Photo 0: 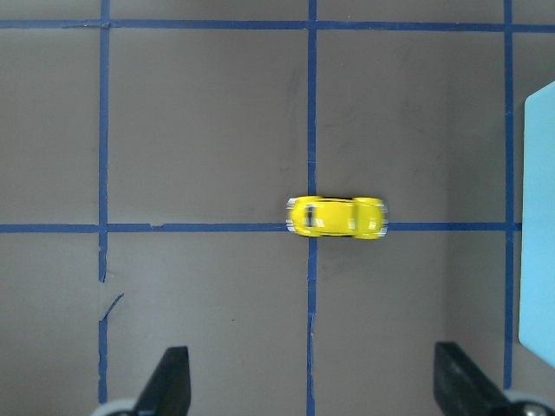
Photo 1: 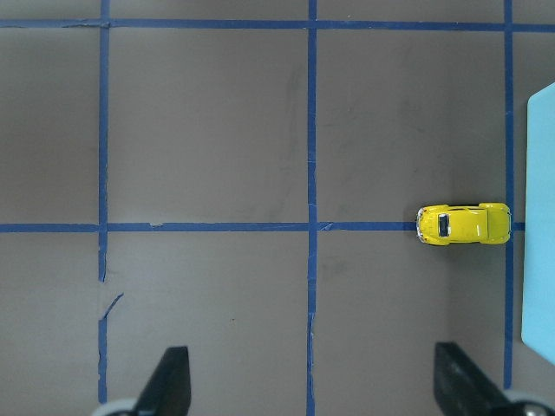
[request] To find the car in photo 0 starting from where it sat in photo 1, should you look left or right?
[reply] left
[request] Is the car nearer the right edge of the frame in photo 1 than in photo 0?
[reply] yes
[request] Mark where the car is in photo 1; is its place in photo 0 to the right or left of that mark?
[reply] left
